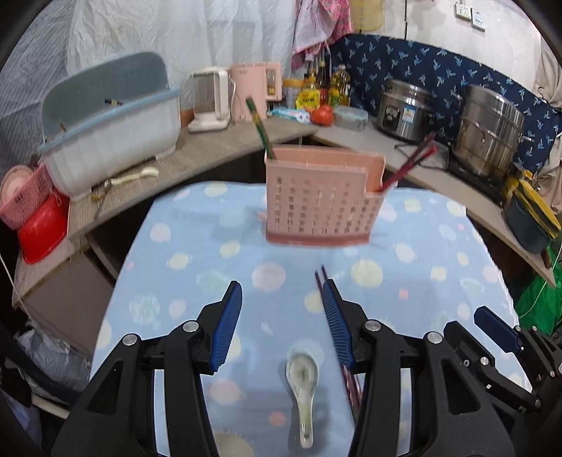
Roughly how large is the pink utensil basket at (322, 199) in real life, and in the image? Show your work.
Physical size ≈ 16.1 cm
Edge pixels: (325, 147), (325, 245)
Size in pixels = 245 − 147 = 98 px
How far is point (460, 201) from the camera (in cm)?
46.5
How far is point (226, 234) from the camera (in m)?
0.368
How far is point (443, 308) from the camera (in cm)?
25.9
